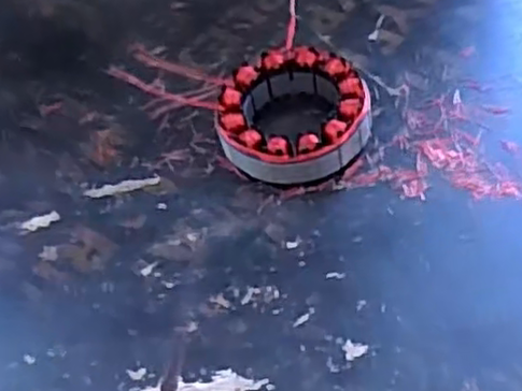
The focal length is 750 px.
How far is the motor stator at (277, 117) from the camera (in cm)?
43.8
